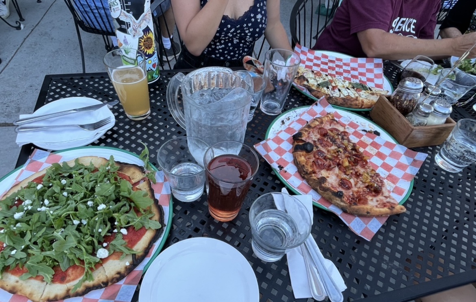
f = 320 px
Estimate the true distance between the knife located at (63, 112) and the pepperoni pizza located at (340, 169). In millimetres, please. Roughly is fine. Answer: I'd say 551mm.
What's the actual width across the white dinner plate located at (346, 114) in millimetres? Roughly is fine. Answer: My estimate is 288mm.
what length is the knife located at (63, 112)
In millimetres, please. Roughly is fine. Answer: Estimated 199mm.
